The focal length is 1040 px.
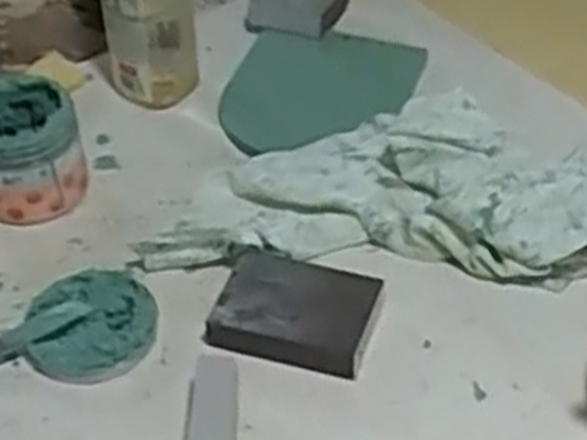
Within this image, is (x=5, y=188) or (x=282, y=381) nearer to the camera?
(x=282, y=381)

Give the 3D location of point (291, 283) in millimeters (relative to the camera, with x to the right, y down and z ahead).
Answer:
(-1, 42, 684)

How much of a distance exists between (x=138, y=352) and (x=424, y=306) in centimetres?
18.9

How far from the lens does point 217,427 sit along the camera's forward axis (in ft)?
1.922

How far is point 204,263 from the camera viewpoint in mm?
714

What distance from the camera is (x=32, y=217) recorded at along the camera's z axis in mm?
754

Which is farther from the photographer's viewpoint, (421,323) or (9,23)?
(9,23)

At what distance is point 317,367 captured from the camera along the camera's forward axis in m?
0.652

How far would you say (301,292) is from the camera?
0.678 meters

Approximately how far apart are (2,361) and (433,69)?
1.417 feet

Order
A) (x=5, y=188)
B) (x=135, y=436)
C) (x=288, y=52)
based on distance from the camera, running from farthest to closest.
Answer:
(x=288, y=52) → (x=5, y=188) → (x=135, y=436)

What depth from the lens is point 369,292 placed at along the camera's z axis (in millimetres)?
674

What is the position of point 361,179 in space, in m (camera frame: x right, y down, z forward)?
(0.050, -0.030, 0.760)

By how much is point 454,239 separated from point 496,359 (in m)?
0.092

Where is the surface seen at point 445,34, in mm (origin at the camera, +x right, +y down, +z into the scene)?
(132, -162, 900)

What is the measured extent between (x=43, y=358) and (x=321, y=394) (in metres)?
0.177

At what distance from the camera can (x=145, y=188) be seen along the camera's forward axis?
31.01 inches

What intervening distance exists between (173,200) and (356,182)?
0.133 m

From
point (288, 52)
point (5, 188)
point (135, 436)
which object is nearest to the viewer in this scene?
point (135, 436)

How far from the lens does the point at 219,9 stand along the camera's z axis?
3.163ft

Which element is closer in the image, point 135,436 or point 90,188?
point 135,436

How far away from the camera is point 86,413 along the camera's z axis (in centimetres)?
63.9

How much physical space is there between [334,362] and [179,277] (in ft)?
0.436
